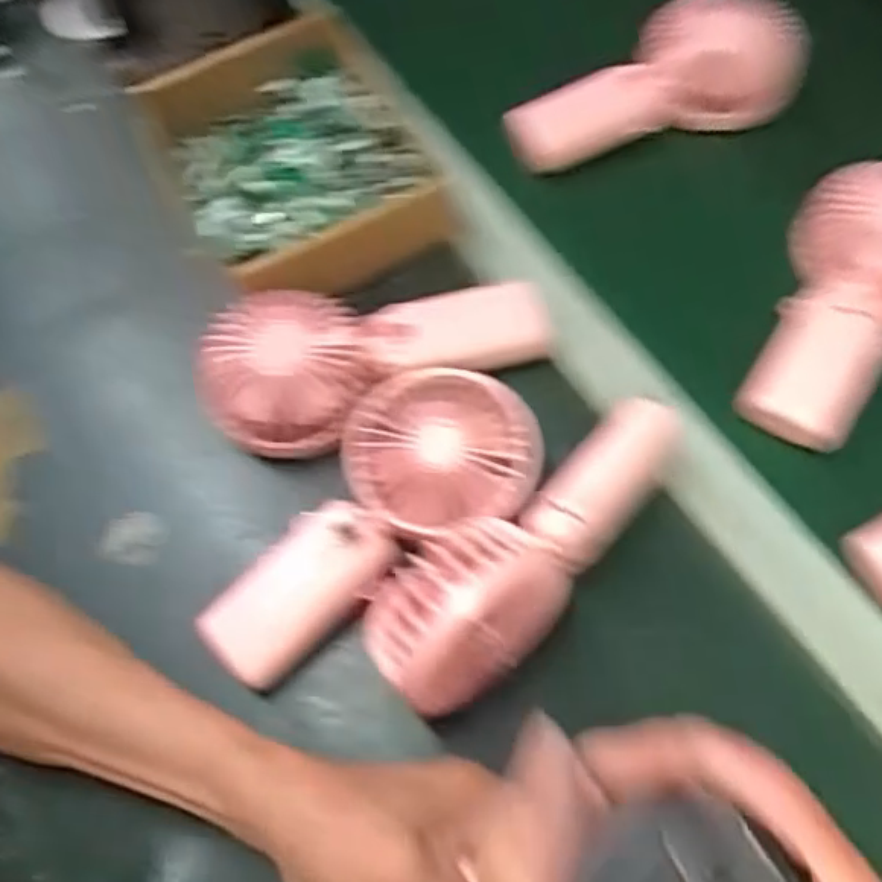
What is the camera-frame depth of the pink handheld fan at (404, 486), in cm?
44.0
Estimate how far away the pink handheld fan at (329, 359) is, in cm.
47.3
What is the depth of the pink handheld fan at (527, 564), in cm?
40.2
